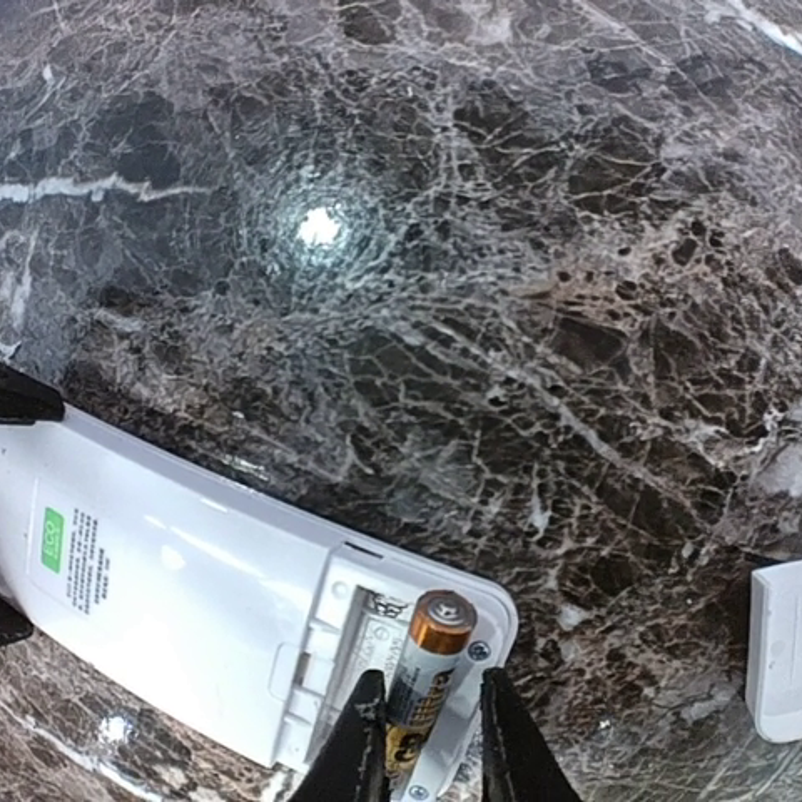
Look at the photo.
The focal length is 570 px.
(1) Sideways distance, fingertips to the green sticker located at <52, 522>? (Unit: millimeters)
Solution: left 86 millimeters
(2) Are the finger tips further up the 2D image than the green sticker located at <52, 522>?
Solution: no
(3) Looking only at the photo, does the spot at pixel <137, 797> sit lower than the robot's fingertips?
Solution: yes
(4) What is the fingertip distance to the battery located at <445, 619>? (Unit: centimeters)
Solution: 2.2 centimeters
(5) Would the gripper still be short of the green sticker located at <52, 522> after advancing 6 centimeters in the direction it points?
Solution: no
